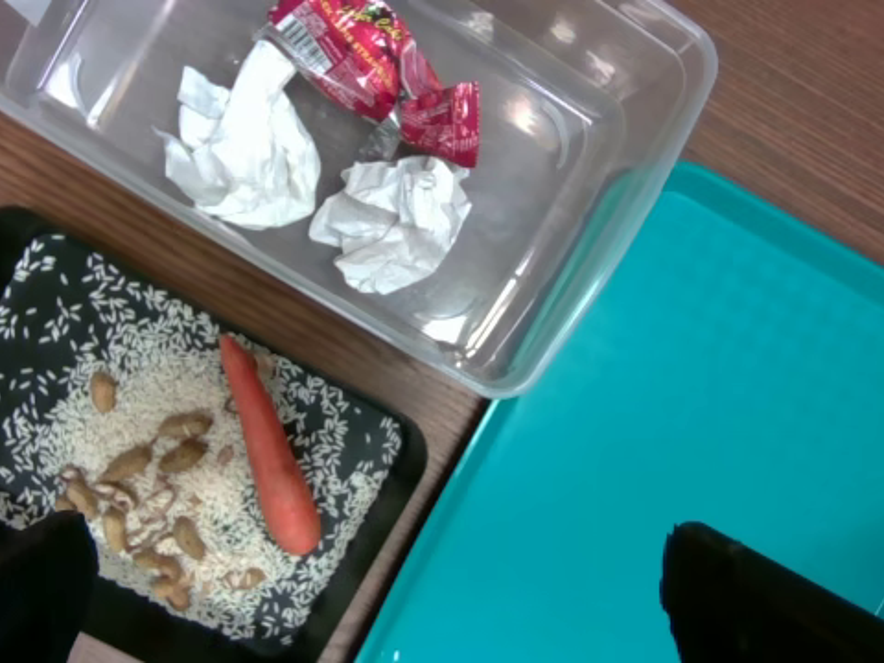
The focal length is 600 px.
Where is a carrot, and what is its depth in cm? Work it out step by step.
Position in the image: (288, 500)
Endpoints: (231, 337), (303, 552)
Apparent size = √((303 − 231)² + (552 − 337)²) = 227 px
Actual size ≈ 12.6 cm
Distance = focal length × actual size ÷ apparent size = 600 × 12.6 ÷ 227 = 33.3 cm
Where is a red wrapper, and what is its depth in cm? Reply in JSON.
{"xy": [345, 37], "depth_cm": 31.7}
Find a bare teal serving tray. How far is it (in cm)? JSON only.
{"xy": [744, 406], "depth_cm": 36.8}
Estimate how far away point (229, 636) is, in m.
0.358
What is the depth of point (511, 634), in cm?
36.7
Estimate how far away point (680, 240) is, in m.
0.361
